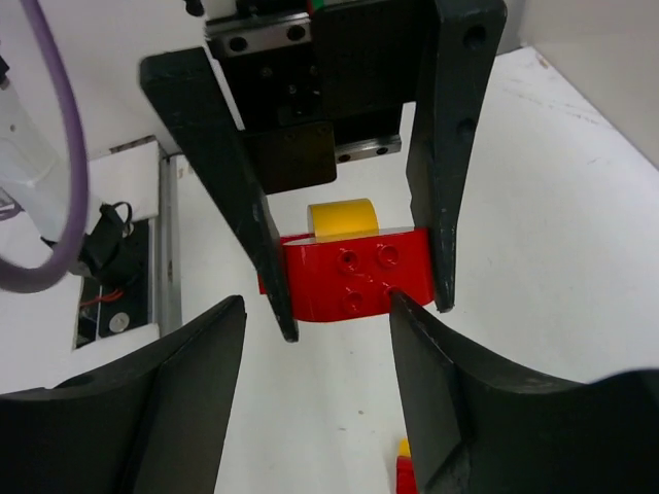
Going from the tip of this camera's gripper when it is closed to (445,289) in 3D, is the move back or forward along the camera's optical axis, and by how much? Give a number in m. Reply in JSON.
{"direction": "forward", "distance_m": 0.028}

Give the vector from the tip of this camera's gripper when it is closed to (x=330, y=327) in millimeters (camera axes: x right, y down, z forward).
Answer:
(3, 80, 372)

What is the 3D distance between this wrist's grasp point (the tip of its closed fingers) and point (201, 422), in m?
0.061

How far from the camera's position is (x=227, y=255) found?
2.017 feet

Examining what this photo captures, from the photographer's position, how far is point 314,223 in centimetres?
20.1

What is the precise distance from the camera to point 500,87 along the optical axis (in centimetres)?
70.2

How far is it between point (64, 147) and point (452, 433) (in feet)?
2.974

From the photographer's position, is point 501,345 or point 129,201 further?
point 129,201

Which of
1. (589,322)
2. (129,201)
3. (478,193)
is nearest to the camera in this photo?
(589,322)

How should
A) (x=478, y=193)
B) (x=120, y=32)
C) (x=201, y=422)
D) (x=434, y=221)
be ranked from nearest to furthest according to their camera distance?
(x=201, y=422), (x=434, y=221), (x=478, y=193), (x=120, y=32)

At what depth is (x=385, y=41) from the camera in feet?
0.467

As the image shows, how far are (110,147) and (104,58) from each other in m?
0.190

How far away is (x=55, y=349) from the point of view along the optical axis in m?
0.577

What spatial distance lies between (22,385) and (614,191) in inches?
33.72

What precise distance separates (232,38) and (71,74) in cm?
69.8

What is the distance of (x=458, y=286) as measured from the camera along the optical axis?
52.0 cm

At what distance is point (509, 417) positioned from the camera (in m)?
0.048

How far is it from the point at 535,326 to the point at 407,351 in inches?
16.82

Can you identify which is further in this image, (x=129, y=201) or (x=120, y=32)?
(x=129, y=201)

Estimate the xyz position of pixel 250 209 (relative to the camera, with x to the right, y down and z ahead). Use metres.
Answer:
(-0.032, -0.016, 0.160)

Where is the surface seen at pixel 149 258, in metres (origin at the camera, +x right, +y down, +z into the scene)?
(-0.282, 0.014, 0.630)

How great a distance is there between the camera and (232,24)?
138mm

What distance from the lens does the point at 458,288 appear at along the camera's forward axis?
518mm

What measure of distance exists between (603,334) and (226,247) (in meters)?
0.508

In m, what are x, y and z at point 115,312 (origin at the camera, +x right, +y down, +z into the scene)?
(-0.314, 0.091, 0.588)

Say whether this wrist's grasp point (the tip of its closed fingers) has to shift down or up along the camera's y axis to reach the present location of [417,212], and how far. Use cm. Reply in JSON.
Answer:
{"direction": "up", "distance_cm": 3.7}

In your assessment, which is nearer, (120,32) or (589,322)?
(589,322)
